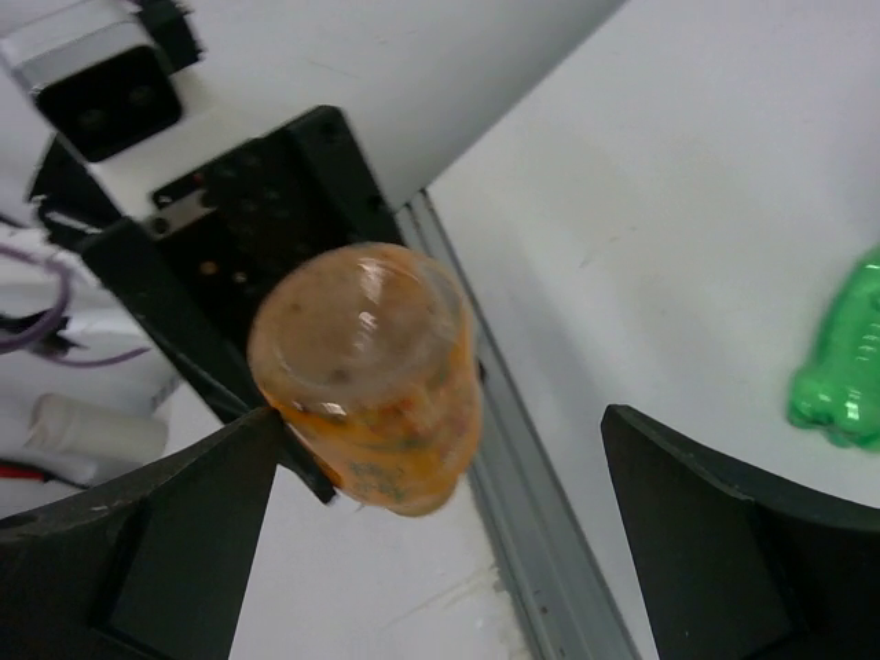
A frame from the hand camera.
If something were placed exactly halfway between the orange bottle at 362,344 and the green bottle at 835,388, would it appear to the left of the orange bottle at 362,344?
No
With zero at the image's left edge, would a horizontal ruler reading at the orange bottle at 362,344 exceed one at the green bottle at 835,388?
No
